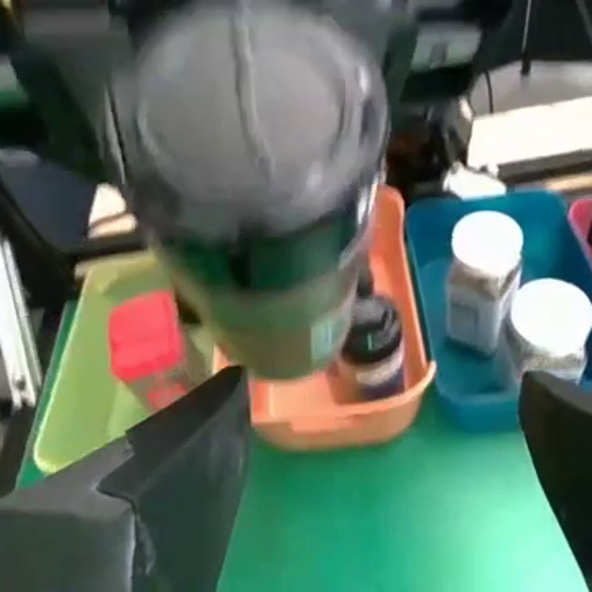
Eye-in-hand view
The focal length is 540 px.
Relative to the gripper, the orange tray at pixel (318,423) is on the left.
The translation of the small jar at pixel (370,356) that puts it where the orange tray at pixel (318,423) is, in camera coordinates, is 0.03 m left, 0.04 m down and 0.01 m forward.
